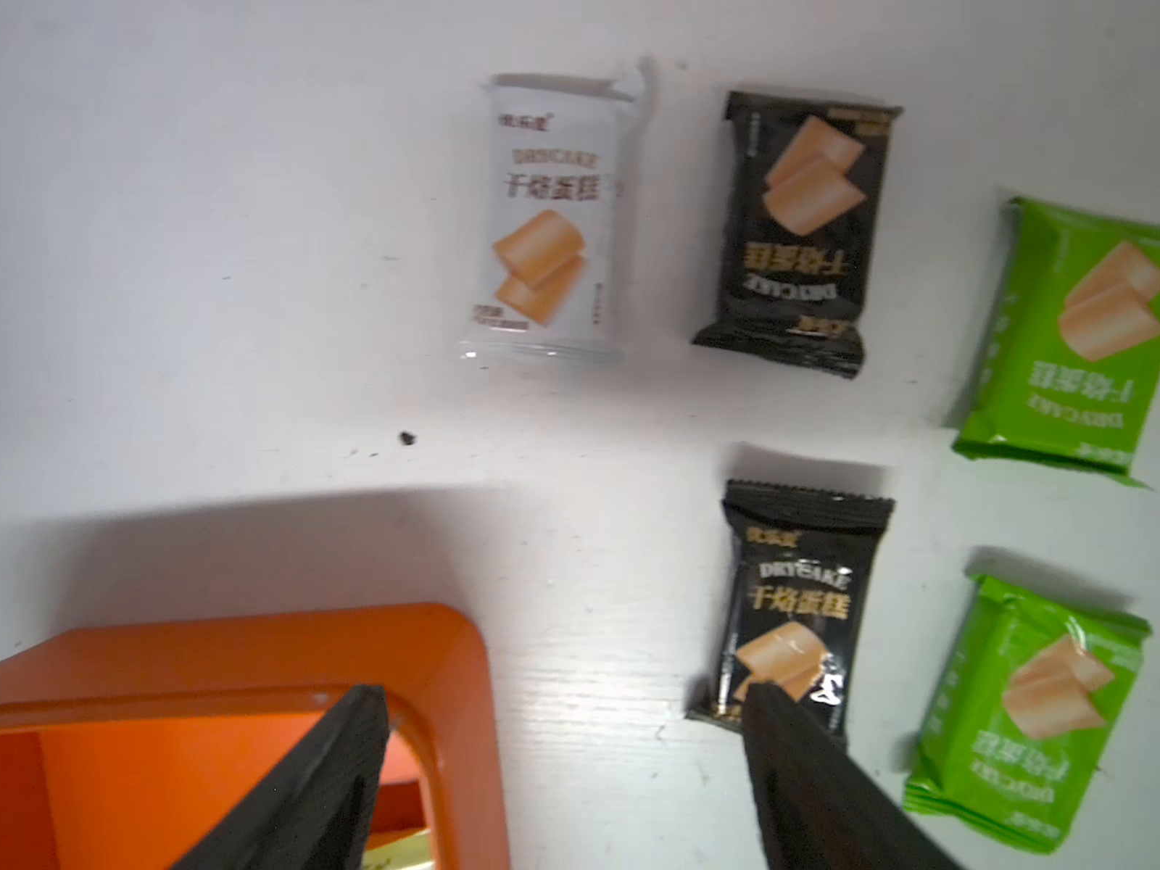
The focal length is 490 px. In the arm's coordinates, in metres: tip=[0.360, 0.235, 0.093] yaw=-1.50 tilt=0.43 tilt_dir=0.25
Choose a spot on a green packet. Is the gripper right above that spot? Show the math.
Green packet: pixel (1044, 665)
Going straight down, the gripper lands at: (580, 572)
Gap right in the image ≈ 0.147 m
Gap up in the image ≈ -0.020 m
Image right, in the arm's axes = (cos(yaw), sin(yaw)) = (cos(-1.50), sin(-1.50)) = (0.071, -0.997)
Image up, in the arm's axes = (-sin(yaw), cos(yaw)) = (0.997, 0.071)
Move = gap right · image right + gap up · image up = 0.147 · (0.071, -0.997) + (-0.020) · (0.997, 0.071) = (-0.010, -0.148) m
New position = tip + move = (0.360, 0.235) + (-0.010, -0.148) = (0.350, 0.087) m
Distance to move = √((-0.010)² + (-0.148)²) = 0.148 m
Lined up (within 0.02 m)? 0.148 ≥ 0.02, so no
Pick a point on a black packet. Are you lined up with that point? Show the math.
Black packet: pixel (792, 282)
Going straight down, the gripper lands at: (580, 572)
Gap right in the image ≈ 0.066 m
Gap up in the image ≈ 0.092 m
Image right, in the arm's axes = (cos(yaw), sin(yaw)) = (cos(-1.50), sin(-1.50)) = (0.071, -0.997)
Image up, in the arm's axes = (-sin(yaw), cos(yaw)) = (0.997, 0.071)
Move = gap right · image right + gap up · image up = 0.066 · (0.071, -0.997) + 0.092 · (0.997, 0.071) = (0.096, -0.059) m
New position = tip + move = (0.360, 0.235) + (0.096, -0.059) = (0.456, 0.176) m
Distance to move = √(0.096² + (-0.059)²) = 0.113 m
Lined up (within 0.02 m)? 0.113 ≥ 0.02, so no
